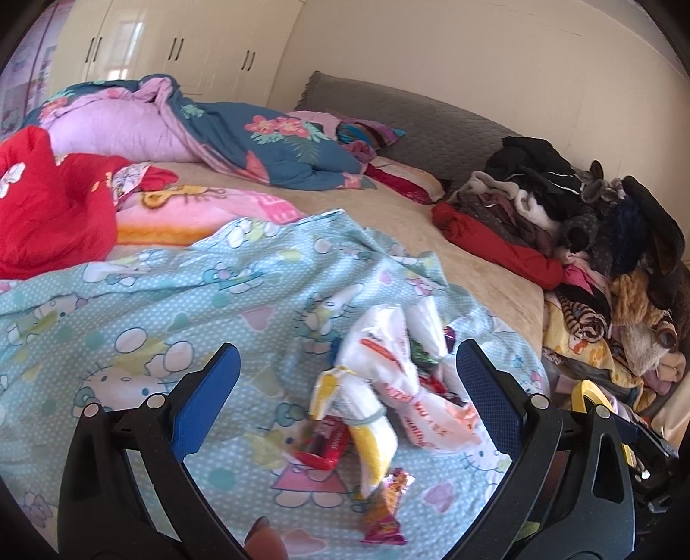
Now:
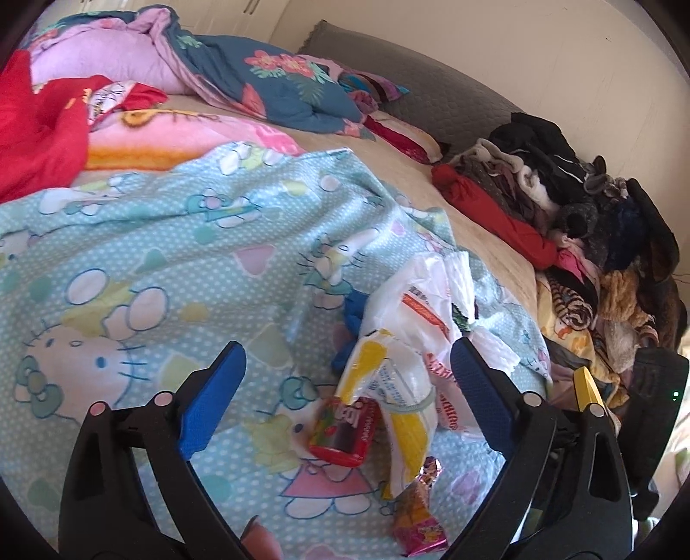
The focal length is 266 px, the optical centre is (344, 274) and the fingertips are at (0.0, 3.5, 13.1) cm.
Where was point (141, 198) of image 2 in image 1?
[167, 273]
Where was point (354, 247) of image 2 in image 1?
[340, 301]
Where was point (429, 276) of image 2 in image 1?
[378, 324]
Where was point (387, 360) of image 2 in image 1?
[339, 387]
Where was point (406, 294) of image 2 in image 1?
[364, 339]
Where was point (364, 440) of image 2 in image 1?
[333, 448]
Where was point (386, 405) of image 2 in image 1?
[347, 421]
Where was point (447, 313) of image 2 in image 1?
[399, 351]
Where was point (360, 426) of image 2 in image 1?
[331, 437]
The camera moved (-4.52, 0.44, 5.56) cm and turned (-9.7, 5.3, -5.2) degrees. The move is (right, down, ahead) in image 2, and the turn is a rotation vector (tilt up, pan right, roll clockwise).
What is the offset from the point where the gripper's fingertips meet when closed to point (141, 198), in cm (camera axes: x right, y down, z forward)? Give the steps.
Same point in image 1: (167, 273)
Lens distortion: too large to triangulate
Depth by eye ≈ 18.0 cm
Right of the camera ≈ -18.2 cm
Down from the camera ≈ -6.8 cm
Offset = (right, down, depth) - fingertips = (-18.2, -6.8, 18.0) - (0.0, 3.5, 13.1) = (-18.2, -10.3, 4.9) cm
Would the fingertips close on that exact spot? no
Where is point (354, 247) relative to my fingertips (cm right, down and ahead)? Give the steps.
Same point in image 1: (340, 301)
Lens distortion: small
With the camera's turn undone = (340, 301) rotated by (9.7, -5.3, 5.2) degrees = (315, 254)
Disparity in x = 315 - 354 = -39 px
Pixels from centre = 315 - 344 = -29 px
Depth = (focal length · move right - pixels from centre · move ahead) / disparity = (266 · (-4.52) - (-29) · 5.56) / (-39) = (-1202.32 - (-161.24)) / (-39) = -1041.08 / (-39) = 26.7 cm
Right of the camera = (x - centre x) · depth / focal length = (354 - 344) · 26.7 / 266 = 1.0 cm
Down from the camera = (y - centre y) · depth / focal length = (247 - 274) · 26.7 / 266 = -2.7 cm
Offset = (right, down, depth) - fingertips = (1.0, -2.7, 26.7) - (0.0, 3.5, 13.1) = (1.0, -6.2, 13.6) cm
Would the fingertips close on that exact spot? no
